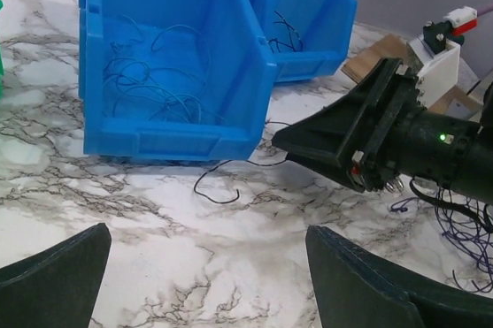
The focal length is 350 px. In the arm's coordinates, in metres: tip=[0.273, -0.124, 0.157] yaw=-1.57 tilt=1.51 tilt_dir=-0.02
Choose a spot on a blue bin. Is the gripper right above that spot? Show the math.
Blue bin: at (178, 73)
Where the gripper would land: (150, 323)
Offset right in the picture ~ -0.006 m, after correcting for the viewing angle (in raw pixels, the point is right of the landing spot)
Offset up in the picture ~ 0.280 m
Picture right, in the arm's axes = (cos(yaw), sin(yaw)) = (cos(-1.57), sin(-1.57)) = (0.001, -1.000)
Picture up, in the arm's axes = (-sin(yaw), cos(yaw)) = (1.000, 0.001)
Move = offset right * picture right + offset up * picture up = -0.006 * (0.001, -1.000) + 0.280 * (1.000, 0.001) = (0.280, 0.006) m
Goal = tip + move = (0.273, -0.124) + (0.280, 0.006) = (0.553, -0.118) m
Distance to move = sqrt(0.280**2 + 0.006**2) = 0.280 m
Lined up (within 0.02 m)? 0.280 >= 0.02, so no
